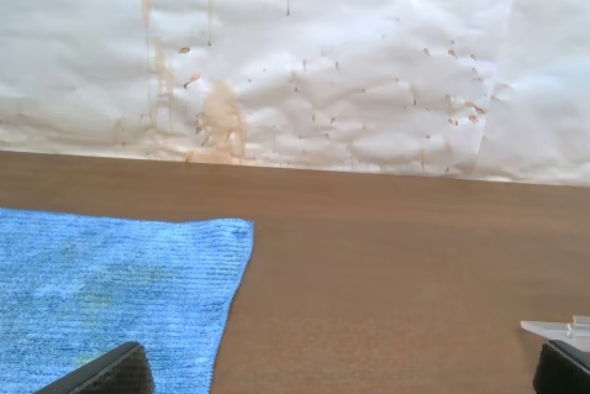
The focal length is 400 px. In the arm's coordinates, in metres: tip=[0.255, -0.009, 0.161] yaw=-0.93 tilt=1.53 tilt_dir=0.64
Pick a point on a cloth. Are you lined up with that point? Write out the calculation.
Cloth: pixel (83, 303)
Going straight down, the gripper lands: below the image
Gap right in the image ≈ -0.206 m
Gap up in the image ≈ 0.174 m
Image right, in the arm's axes = (cos(yaw), sin(yaw)) = (cos(-0.93), sin(-0.93)) = (0.598, -0.802)
Image up, in the arm's axes = (-sin(yaw), cos(yaw)) = (0.802, 0.598)
Move = gap right * image right + gap up * image up = -0.206 * (0.598, -0.802) + 0.174 * (0.802, 0.598) = (0.016, 0.269) m
New position = tip + move = (0.255, -0.009) + (0.016, 0.269) = (0.271, 0.260) m
Distance to move = sqrt(0.016^2 + 0.269^2) = 0.269 m
Lined up (within 0.02 m)? 0.269 >= 0.02, so no
